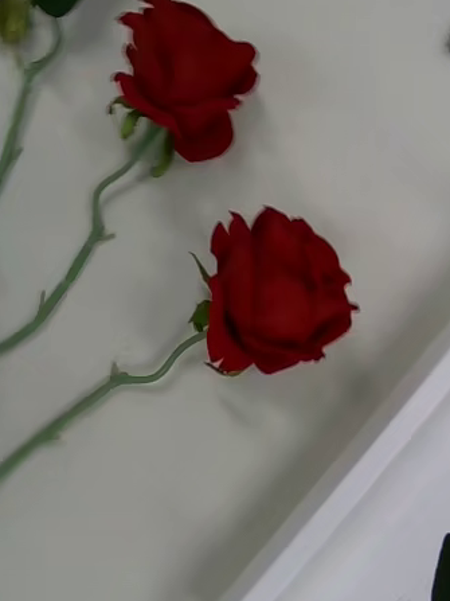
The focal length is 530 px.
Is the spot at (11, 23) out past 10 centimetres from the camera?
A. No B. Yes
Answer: B.
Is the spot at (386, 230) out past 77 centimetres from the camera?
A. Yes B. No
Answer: B.
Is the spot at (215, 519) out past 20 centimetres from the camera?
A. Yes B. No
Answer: A.
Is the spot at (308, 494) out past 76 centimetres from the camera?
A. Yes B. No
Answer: B.
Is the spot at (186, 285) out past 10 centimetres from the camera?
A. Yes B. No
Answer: A.
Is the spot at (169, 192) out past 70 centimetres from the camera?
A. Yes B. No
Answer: B.
